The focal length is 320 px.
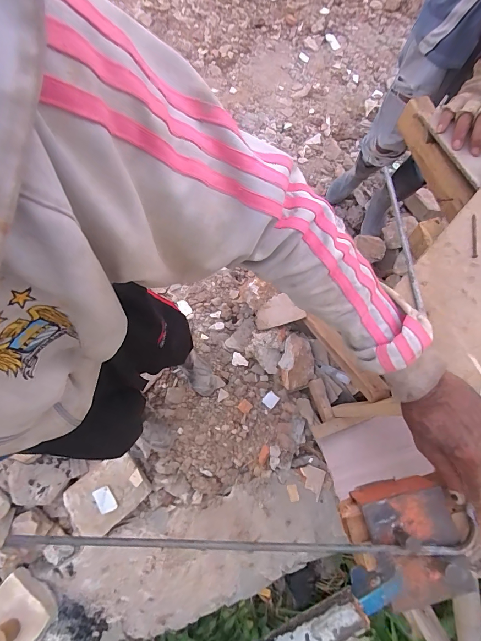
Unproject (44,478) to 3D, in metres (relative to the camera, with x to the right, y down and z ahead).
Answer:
(-0.727, 0.584, 1.211)

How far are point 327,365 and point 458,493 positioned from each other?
1021mm

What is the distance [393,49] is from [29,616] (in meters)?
3.175

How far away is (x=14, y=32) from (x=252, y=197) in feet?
0.504

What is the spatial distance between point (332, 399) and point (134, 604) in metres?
1.035

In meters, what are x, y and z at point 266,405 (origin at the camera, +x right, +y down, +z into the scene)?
(0.108, 0.348, 1.329)

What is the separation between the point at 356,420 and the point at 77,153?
1.222 meters

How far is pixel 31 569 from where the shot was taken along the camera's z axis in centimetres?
121.2

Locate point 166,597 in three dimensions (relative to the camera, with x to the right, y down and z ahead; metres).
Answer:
(-0.267, 1.001, 1.190)

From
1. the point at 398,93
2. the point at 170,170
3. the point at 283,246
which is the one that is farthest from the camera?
the point at 398,93

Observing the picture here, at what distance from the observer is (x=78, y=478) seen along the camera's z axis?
121.4 centimetres

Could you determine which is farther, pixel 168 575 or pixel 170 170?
pixel 168 575

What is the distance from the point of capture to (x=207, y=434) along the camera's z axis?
51.78 inches

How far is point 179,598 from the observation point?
119.2 centimetres

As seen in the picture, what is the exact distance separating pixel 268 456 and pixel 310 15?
2.527m

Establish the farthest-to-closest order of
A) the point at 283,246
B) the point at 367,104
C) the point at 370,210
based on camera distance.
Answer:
the point at 367,104
the point at 370,210
the point at 283,246

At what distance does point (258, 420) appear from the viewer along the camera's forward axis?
131.2cm

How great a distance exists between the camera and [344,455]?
118.9 centimetres

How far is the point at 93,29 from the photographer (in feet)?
0.474

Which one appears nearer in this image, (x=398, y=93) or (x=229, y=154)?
(x=229, y=154)

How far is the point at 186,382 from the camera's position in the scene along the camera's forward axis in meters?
1.366

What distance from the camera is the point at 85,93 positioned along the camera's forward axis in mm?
144
